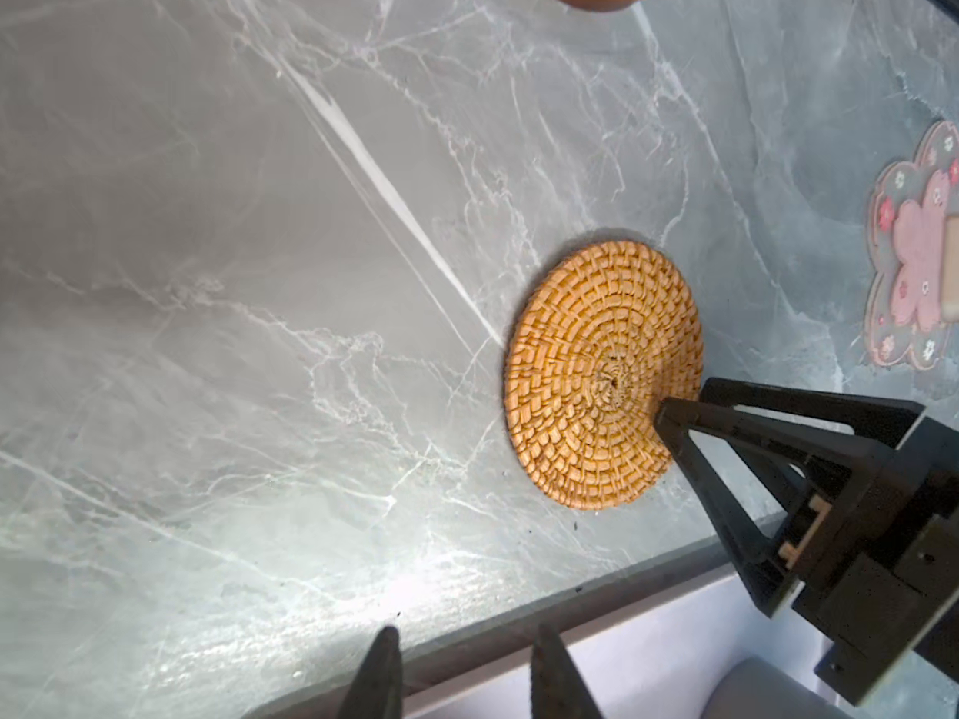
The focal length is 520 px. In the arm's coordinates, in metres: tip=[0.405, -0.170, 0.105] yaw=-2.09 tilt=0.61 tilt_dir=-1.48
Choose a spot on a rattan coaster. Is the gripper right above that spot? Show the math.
Rattan coaster: pixel (606, 342)
Where the gripper would land: (340, 495)
Offset right in the picture: about 0.107 m
Offset up in the picture: about 0.042 m
Picture right, in the arm's axes = (cos(yaw), sin(yaw)) = (cos(-2.09), sin(-2.09)) = (-0.496, -0.868)
Picture up, in the arm's axes = (-sin(yaw), cos(yaw)) = (0.868, -0.496)
Move = offset right * picture right + offset up * picture up = 0.107 * (-0.496, -0.868) + 0.042 * (0.868, -0.496) = (-0.017, -0.114) m
Goal = tip + move = (0.405, -0.170) + (-0.017, -0.114) = (0.388, -0.284) m
Distance to move = sqrt((-0.017)^2 + (-0.114)^2) = 0.115 m
Lined up (within 0.02 m)? 0.115 >= 0.02, so no
